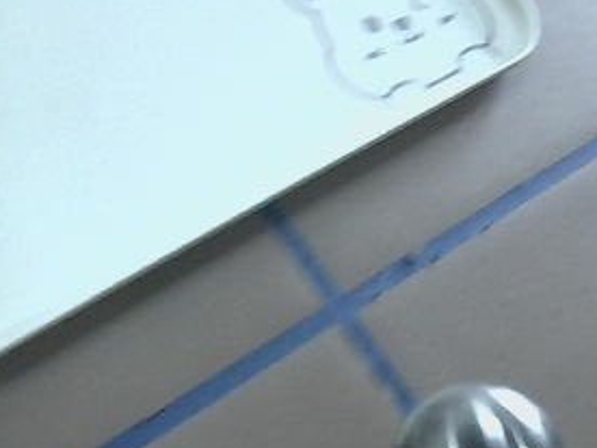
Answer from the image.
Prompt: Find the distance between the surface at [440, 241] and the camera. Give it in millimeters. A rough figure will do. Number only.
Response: 469

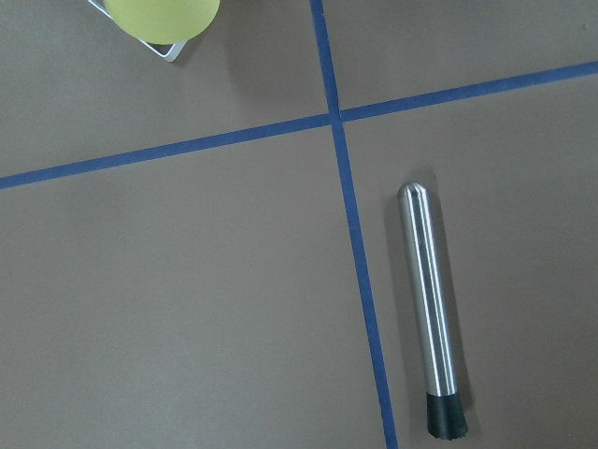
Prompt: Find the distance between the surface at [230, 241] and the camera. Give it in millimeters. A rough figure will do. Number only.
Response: 374

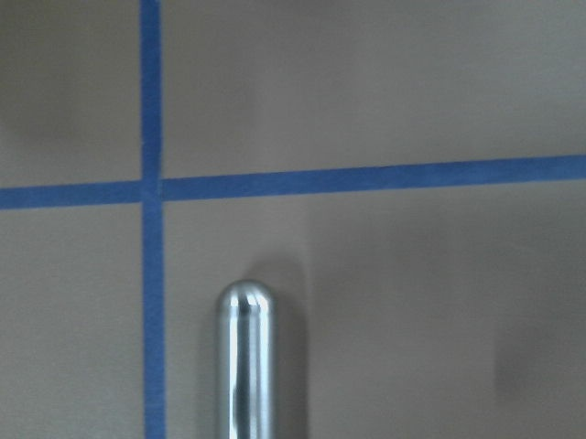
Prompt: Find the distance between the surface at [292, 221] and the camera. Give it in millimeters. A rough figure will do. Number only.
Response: 180

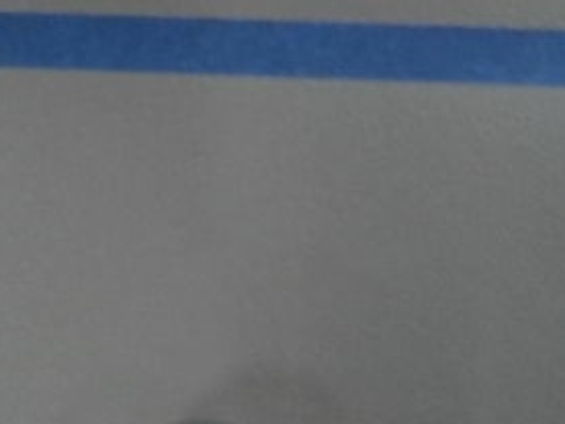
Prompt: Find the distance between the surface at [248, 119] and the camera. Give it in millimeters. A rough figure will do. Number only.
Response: 165

